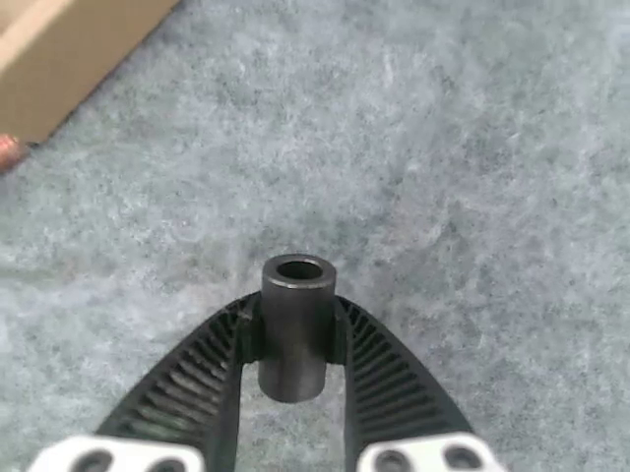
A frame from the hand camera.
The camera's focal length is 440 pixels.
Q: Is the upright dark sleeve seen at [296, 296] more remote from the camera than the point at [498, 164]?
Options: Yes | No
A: No
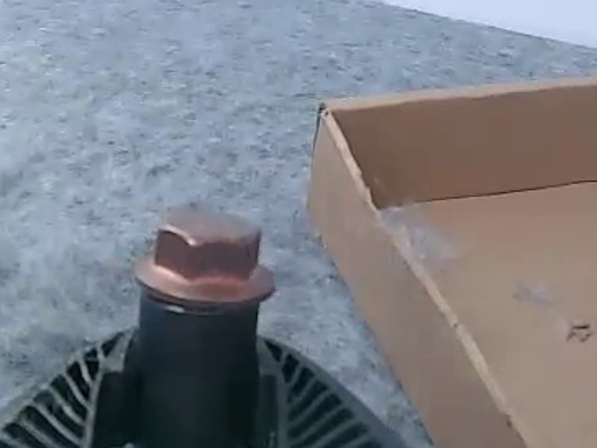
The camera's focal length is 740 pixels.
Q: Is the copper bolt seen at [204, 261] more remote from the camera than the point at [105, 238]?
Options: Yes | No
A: No
